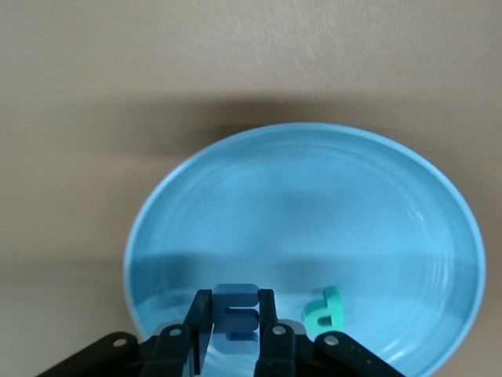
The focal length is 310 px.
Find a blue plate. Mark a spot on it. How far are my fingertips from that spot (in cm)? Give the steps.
Where the fingertips would meet: pixel (234, 307), depth ≈ 16.4 cm
Blue plate: pixel (296, 210), depth ≈ 17.4 cm
Ahead = object depth - fingertip depth = 17.4 - 16.4 = 1.0 cm
Right of the fingertips ≈ 3.5 cm
Down from the fingertips ≈ -5.2 cm
Total distance = √(ahead² + right² + down²) = √(1.0² + 3.5² + (-5.2)²) = 6.3 cm
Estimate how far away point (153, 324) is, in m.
0.188
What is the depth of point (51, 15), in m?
0.148
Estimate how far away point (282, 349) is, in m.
0.104
